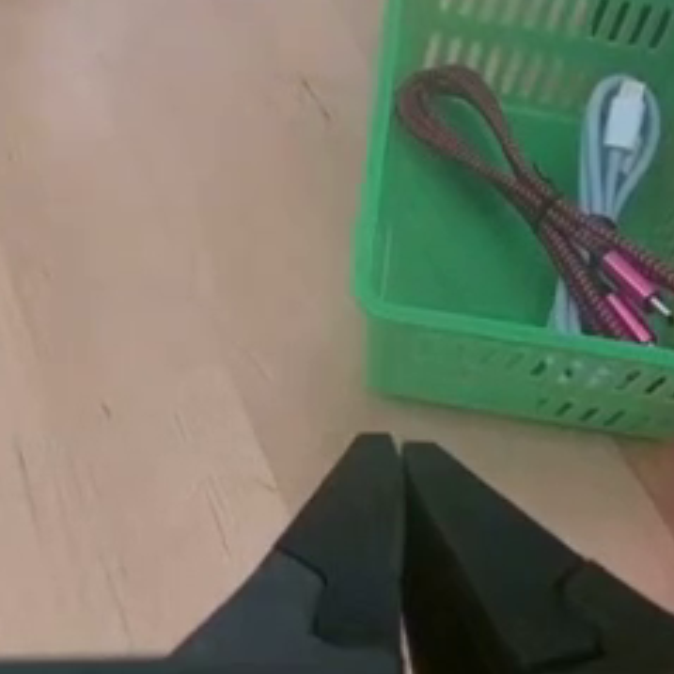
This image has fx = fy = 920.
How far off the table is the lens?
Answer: It's 212 mm up.
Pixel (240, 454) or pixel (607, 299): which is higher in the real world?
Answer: Pixel (607, 299) is higher.
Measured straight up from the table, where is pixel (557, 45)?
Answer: Its height is 29 mm.
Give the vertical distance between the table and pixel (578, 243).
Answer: It's 22 mm up.
